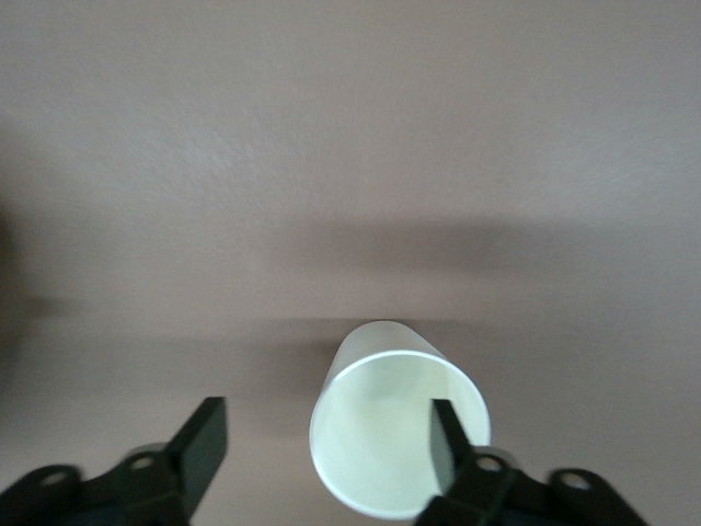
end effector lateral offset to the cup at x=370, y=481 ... 2 cm to the right
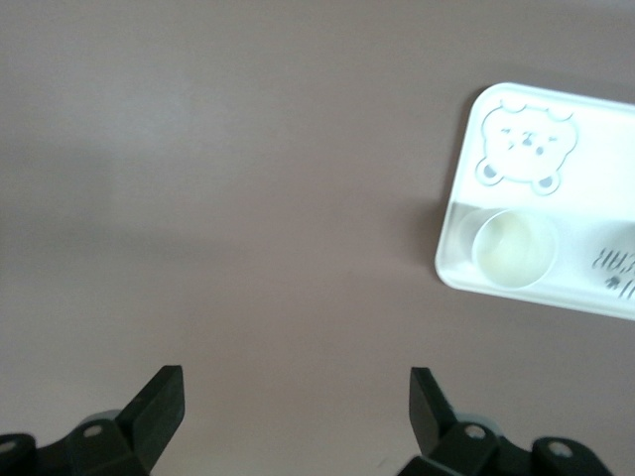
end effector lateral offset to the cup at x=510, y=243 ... 22 cm to the right
